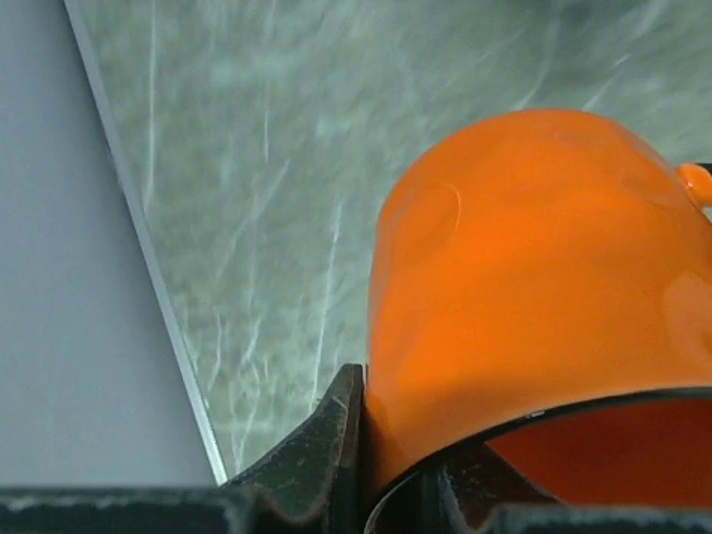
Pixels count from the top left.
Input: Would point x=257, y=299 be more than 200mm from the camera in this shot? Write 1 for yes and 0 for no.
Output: 1
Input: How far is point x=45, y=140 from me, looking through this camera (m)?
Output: 0.378m
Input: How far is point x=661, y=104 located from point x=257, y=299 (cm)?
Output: 26.1cm
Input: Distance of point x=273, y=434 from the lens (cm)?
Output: 40.4cm
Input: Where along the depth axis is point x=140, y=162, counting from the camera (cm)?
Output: 38.7cm
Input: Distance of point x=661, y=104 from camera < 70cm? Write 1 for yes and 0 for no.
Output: 1
